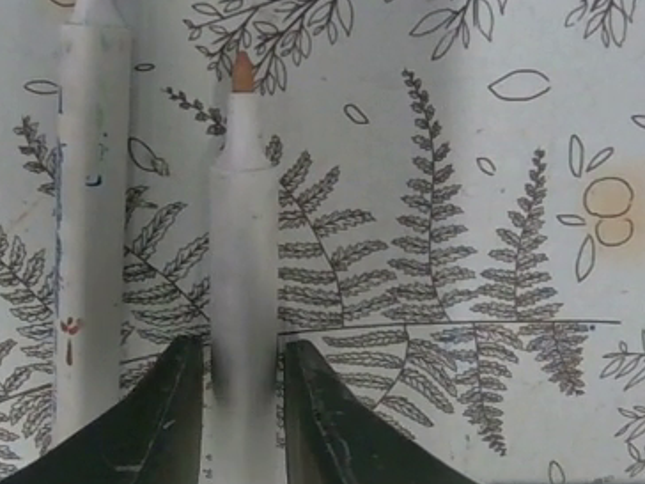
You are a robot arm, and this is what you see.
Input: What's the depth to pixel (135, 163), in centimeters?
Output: 14.3 centimeters
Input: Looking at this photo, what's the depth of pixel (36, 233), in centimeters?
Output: 14.5 centimeters
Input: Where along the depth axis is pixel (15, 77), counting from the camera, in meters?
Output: 0.138 meters
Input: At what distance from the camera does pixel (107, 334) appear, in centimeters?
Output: 14.4 centimeters
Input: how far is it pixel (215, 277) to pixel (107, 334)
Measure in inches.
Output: 0.9 inches
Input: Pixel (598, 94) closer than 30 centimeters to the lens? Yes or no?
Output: Yes
